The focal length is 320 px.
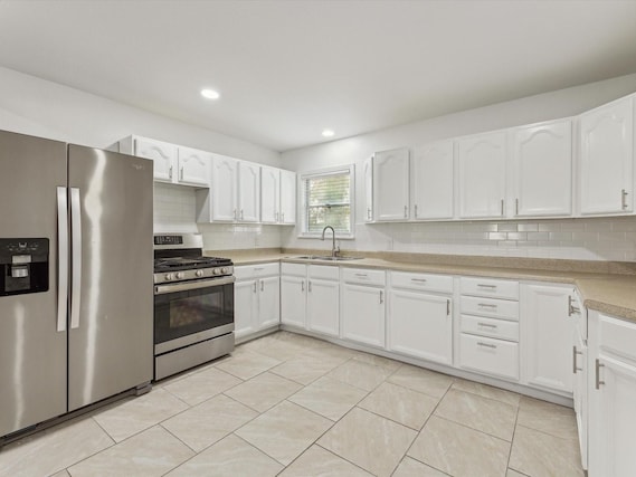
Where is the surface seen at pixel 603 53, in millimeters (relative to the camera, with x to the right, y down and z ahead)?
(2012, -1308, 2227)

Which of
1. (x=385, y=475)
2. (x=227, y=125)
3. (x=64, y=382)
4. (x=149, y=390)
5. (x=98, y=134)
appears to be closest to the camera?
(x=385, y=475)

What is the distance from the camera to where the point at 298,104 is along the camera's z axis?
318cm

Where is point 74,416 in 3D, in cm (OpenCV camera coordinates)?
(-163, 119, 217)

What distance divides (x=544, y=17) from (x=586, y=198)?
1.31m

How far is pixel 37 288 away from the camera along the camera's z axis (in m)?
1.97

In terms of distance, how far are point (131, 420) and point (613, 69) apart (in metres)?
4.35

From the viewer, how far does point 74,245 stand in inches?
82.2

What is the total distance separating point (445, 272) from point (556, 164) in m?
1.20

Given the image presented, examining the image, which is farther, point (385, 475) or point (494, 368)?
point (494, 368)

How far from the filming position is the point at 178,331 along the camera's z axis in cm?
279

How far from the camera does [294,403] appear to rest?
235 cm

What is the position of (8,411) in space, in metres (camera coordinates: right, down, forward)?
(-1.78, 1.00, 1.86)

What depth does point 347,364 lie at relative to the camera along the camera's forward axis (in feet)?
10.1

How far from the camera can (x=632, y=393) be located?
1218 millimetres

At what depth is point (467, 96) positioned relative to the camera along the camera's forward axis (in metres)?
2.96

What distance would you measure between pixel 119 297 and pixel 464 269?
278 cm

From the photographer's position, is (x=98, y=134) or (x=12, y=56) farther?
(x=98, y=134)

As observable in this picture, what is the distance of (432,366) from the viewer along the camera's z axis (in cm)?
293

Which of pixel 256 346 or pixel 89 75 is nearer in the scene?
pixel 89 75

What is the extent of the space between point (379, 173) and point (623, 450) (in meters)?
2.85

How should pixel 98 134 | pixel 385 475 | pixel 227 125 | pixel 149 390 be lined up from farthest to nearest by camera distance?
pixel 227 125 > pixel 98 134 > pixel 149 390 > pixel 385 475

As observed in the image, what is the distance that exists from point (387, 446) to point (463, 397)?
0.91 metres
